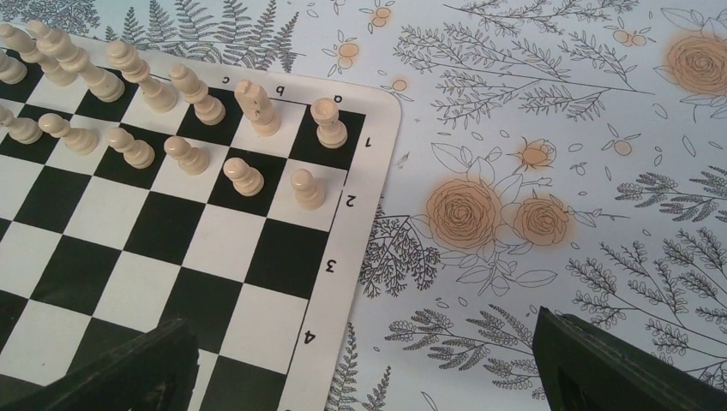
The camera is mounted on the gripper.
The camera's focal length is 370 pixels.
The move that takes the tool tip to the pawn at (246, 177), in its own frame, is 2.6 inches left, 0.1 inches up and 4.3 inches forward.
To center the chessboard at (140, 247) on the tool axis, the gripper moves 5.1 inches left and 1.4 inches down.
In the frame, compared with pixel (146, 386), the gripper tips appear higher.
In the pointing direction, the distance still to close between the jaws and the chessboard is 3.9 inches.
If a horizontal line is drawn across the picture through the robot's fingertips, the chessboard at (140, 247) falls above it.
